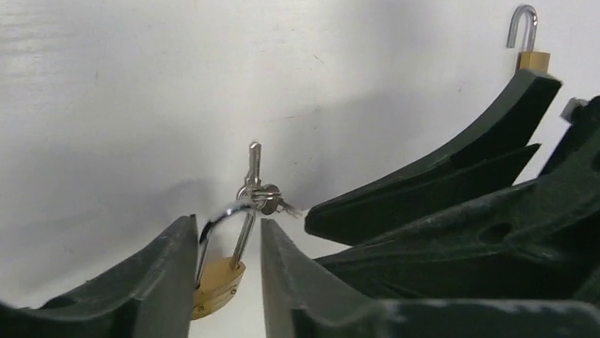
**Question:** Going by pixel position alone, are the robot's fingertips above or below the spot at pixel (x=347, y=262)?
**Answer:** The robot's fingertips appear above the spot at pixel (x=347, y=262) in the frame.

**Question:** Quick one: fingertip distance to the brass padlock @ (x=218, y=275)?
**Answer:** Something like 5.5cm.

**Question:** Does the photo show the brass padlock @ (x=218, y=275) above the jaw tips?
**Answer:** No.

